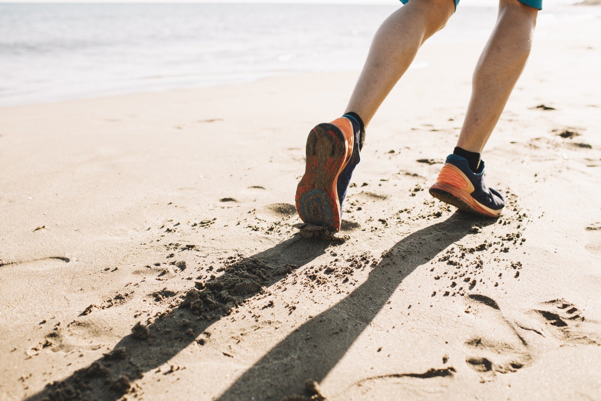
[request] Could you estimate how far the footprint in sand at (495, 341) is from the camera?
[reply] 1.14 metres, roughly.
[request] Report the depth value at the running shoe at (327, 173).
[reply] 1.37 metres.
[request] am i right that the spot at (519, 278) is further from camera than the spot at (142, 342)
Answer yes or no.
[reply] Yes.
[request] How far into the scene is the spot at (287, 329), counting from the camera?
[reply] Looks like 1.18 metres.
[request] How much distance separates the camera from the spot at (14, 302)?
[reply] Somewhere near 1.26 metres.
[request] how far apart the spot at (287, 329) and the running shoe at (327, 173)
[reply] Approximately 0.39 metres.
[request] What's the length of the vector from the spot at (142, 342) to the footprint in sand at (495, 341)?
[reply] I'd say 0.70 metres.
